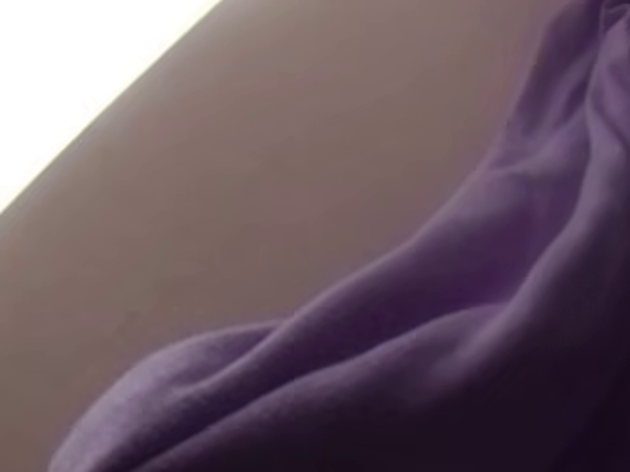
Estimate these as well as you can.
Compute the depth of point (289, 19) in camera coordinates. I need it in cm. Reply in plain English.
Point (289, 19) sits about 46.8 centimetres away.
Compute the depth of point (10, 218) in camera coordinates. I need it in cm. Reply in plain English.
Point (10, 218) sits about 39.7 centimetres away.
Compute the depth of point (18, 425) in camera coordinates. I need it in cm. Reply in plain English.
Point (18, 425) sits about 29.9 centimetres away.
